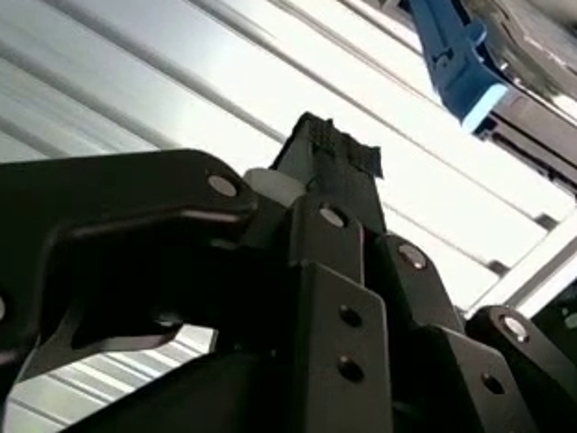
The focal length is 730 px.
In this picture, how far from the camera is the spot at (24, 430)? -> about 53 centimeters
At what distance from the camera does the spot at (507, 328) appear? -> about 12 centimeters
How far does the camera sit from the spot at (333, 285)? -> about 10 centimeters
